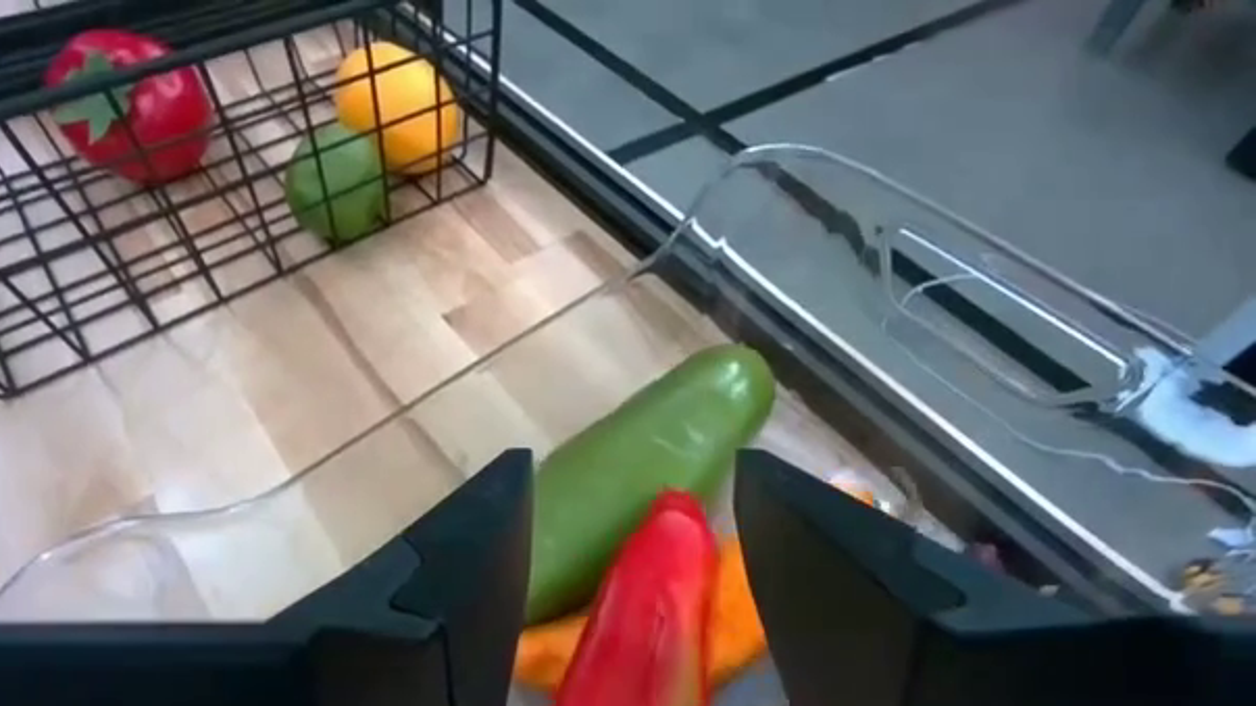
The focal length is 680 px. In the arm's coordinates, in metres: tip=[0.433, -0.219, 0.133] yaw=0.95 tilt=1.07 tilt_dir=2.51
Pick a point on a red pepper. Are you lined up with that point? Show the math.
Red pepper: pixel (640, 623)
Going straight down, the gripper lands at: (622, 653)
Error right in the picture ≈ 0.005 m
Error up in the picture ≈ 0.007 m
Picture right, in the arm's axes = (cos(yaw), sin(yaw)) = (cos(0.95), sin(0.95)) = (0.582, 0.813)
Picture up, in the arm's axes = (-sin(yaw), cos(yaw)) = (-0.813, 0.582)
Move = error right * picture right + error up * picture up = 0.005 * (0.582, 0.813) + 0.007 * (-0.813, 0.582) = (-0.003, 0.008) m
New position = tip + move = (0.433, -0.219) + (-0.003, 0.008) = (0.430, -0.211) m
Length of the move = sqrt((-0.003)^2 + 0.008^2) = 0.009 m
Lined up (within 0.02 m)? 0.009 < 0.02, so yes
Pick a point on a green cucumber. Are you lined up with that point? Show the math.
Green cucumber: pixel (640, 469)
Going straight down, the gripper lands at: (622, 653)
Error right in the picture ≈ 0.007 m
Error up in the picture ≈ 0.058 m
Picture right, in the arm's axes = (cos(yaw), sin(yaw)) = (cos(0.95), sin(0.95)) = (0.582, 0.813)
Picture up, in the arm's axes = (-sin(yaw), cos(yaw)) = (-0.813, 0.582)
Move = error right * picture right + error up * picture up = 0.007 * (0.582, 0.813) + 0.058 * (-0.813, 0.582) = (-0.043, 0.039) m
New position = tip + move = (0.433, -0.219) + (-0.043, 0.039) = (0.390, -0.180) m
Length of the move = sqrt((-0.043)^2 + 0.039^2) = 0.058 m
Lined up (within 0.02 m)? 0.058 >= 0.02, so no
